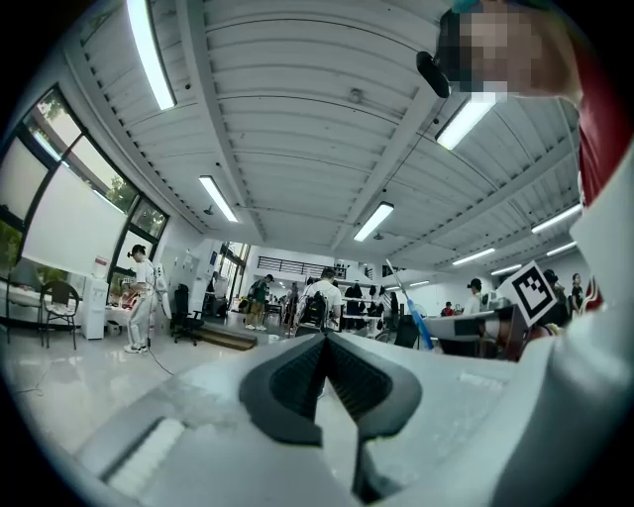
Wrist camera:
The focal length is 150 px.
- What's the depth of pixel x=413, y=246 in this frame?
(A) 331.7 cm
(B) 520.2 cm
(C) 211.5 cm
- (A) 331.7 cm
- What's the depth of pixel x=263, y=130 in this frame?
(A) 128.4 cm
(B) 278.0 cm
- (A) 128.4 cm
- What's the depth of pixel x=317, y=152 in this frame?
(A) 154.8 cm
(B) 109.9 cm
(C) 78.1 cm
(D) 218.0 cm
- (A) 154.8 cm
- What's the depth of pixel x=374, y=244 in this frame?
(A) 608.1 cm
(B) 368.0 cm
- (B) 368.0 cm
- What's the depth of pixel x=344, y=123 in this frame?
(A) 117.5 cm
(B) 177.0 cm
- (A) 117.5 cm
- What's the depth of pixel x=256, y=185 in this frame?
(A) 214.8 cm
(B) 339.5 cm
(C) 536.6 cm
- (A) 214.8 cm
